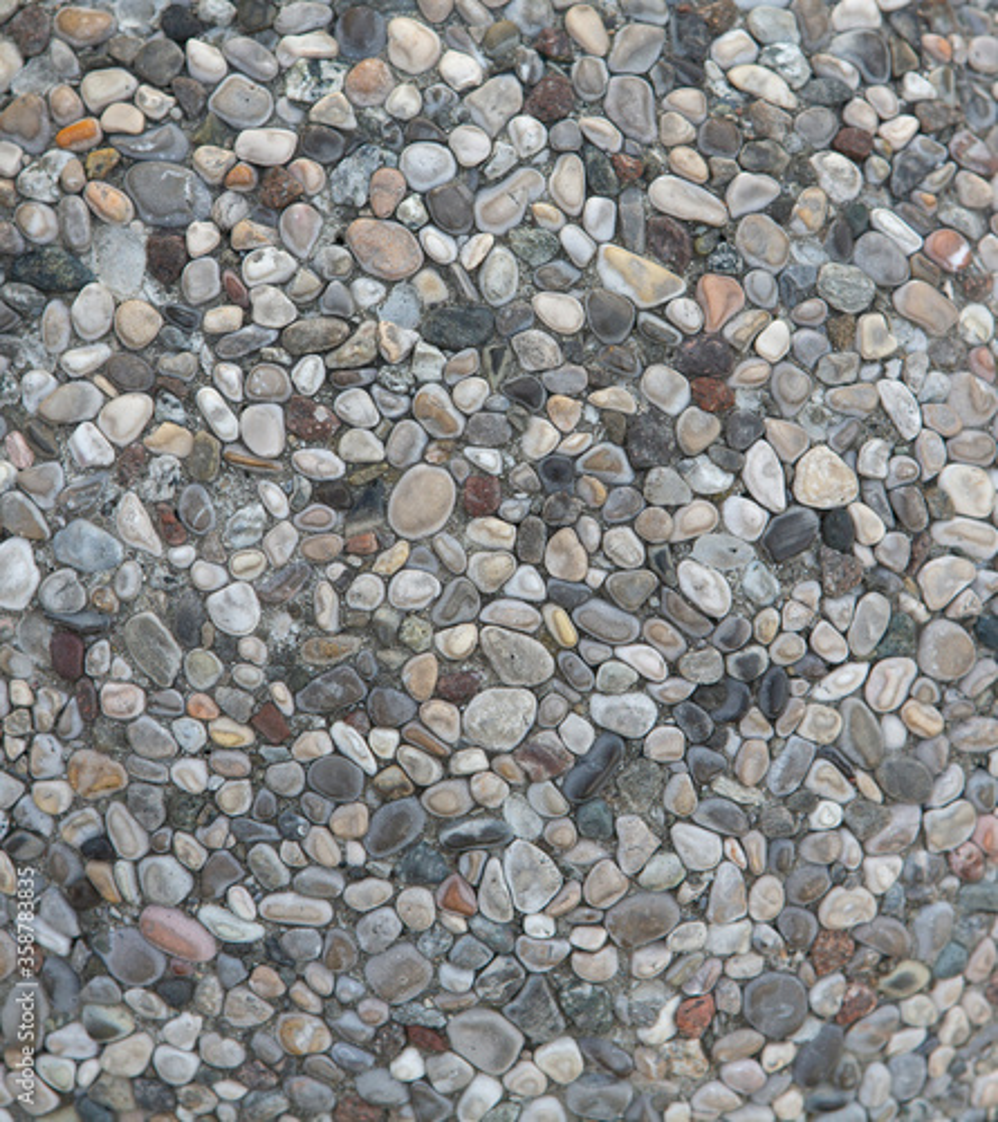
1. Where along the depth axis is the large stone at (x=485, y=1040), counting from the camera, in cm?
51.4 cm
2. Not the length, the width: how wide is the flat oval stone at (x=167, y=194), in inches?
0.7 in
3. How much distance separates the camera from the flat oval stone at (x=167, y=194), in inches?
19.6 in
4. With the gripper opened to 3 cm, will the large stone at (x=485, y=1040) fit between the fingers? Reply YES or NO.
YES
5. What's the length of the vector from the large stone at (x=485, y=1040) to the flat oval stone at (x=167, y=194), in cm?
26.1 cm
